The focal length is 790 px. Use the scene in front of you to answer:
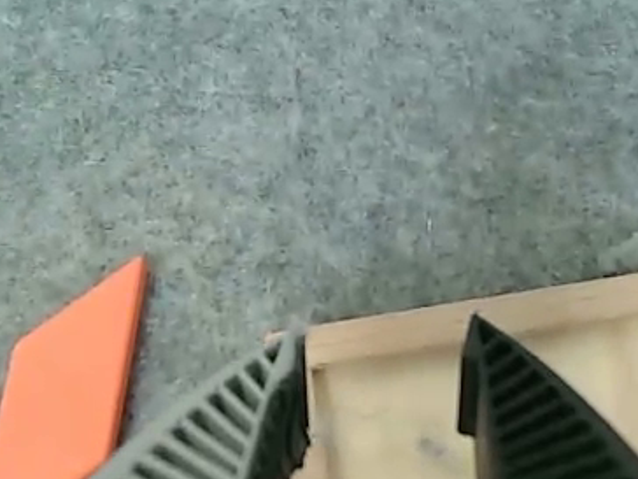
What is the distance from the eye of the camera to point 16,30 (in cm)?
21.3

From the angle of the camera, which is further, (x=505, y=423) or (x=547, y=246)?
(x=547, y=246)

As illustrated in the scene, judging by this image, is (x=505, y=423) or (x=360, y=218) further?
(x=360, y=218)

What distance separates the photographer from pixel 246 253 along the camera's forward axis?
194mm

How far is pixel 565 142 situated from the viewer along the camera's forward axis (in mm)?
199

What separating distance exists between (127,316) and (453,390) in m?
0.077

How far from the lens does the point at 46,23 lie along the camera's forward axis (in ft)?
0.702

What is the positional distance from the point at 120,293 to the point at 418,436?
0.076 m

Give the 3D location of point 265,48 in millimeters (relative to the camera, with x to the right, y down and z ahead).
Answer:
(-14, -50, 211)

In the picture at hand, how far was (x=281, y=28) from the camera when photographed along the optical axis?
21.2 centimetres

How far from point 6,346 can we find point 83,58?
7.5cm

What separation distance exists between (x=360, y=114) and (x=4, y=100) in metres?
0.089

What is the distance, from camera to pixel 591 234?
0.628 ft

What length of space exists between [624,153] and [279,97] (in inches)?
3.53

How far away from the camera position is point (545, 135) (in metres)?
0.200

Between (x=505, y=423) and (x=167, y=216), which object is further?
(x=167, y=216)

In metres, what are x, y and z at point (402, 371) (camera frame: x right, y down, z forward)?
(0.019, 0.031, 0.183)

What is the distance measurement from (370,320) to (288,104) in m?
0.060

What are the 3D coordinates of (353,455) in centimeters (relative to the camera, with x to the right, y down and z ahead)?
(0.8, 4.9, 17.9)

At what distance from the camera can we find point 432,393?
7.15 inches

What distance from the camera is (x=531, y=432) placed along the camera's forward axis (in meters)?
0.102
